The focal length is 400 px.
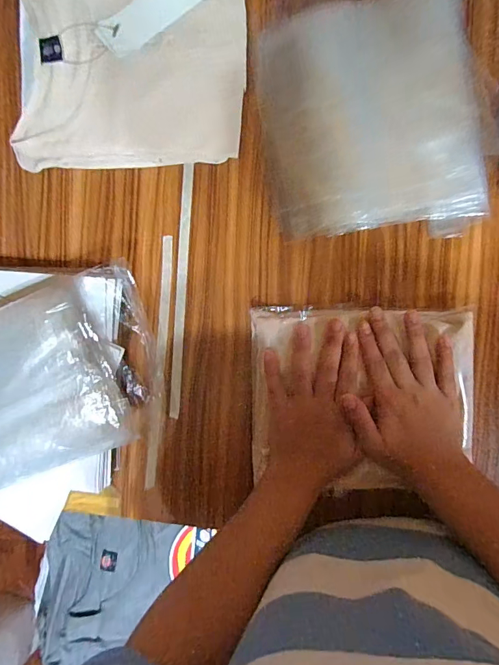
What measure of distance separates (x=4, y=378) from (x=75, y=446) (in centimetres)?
10.1

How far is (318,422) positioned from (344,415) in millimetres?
30

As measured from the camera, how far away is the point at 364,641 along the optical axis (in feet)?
0.99

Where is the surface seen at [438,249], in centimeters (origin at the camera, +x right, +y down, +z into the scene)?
(21.7, -9.5, 45.3)

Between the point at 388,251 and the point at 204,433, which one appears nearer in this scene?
the point at 388,251

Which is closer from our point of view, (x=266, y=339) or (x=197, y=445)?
(x=266, y=339)

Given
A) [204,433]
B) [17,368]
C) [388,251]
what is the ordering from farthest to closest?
[204,433] → [388,251] → [17,368]

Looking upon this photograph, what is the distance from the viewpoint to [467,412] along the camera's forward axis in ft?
1.50

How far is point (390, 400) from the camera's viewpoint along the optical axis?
42.9 centimetres

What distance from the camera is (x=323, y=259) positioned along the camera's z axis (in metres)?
0.47

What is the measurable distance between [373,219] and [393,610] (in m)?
0.36

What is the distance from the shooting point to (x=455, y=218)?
43.7 centimetres

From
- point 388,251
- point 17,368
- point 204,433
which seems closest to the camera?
point 17,368

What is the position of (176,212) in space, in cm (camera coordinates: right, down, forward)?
(-8.9, -14.7, 48.4)

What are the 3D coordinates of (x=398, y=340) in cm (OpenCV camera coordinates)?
(16.4, 0.9, 43.9)

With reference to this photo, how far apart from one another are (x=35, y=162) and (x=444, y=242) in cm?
48.7

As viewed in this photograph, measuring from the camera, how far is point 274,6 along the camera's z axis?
44.0 centimetres

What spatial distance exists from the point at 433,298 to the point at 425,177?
135 mm

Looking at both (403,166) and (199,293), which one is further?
(199,293)

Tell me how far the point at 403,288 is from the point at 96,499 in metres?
0.47

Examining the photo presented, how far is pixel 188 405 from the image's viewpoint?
508 millimetres

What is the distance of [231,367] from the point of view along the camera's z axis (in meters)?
0.50

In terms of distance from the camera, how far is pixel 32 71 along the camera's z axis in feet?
1.44
